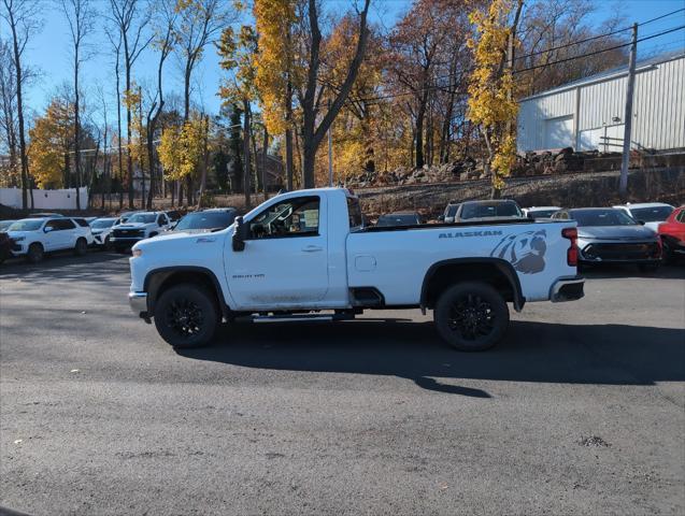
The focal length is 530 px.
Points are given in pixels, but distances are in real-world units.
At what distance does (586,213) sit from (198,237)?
11.0 meters

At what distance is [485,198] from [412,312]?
16.5m

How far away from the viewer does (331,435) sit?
4.28 metres

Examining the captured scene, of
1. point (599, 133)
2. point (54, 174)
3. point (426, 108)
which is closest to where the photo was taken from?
point (599, 133)

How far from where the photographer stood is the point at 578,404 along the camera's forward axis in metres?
4.78

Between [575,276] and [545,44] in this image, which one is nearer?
[575,276]

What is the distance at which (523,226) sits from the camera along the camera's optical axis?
6336mm

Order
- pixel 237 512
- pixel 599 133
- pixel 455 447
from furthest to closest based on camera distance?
pixel 599 133 > pixel 455 447 > pixel 237 512

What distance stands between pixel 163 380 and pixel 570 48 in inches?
2070

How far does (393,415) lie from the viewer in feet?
15.3

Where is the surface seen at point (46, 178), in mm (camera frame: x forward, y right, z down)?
(58344, -32522, -8692)

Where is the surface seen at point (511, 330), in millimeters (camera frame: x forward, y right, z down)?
(7664, 2439, 1049)

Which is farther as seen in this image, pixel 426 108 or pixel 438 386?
pixel 426 108

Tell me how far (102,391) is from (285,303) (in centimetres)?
233

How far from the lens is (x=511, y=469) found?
12.0 ft

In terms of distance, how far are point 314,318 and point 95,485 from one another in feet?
11.2

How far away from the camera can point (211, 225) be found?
1438cm

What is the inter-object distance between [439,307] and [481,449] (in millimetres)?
2719

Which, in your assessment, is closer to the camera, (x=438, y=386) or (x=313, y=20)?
(x=438, y=386)

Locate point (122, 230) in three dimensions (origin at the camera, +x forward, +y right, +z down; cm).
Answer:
(2317, -963, -120)

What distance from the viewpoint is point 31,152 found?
54.9 metres

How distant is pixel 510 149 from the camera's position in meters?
20.2

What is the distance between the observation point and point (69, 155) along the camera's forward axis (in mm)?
59719
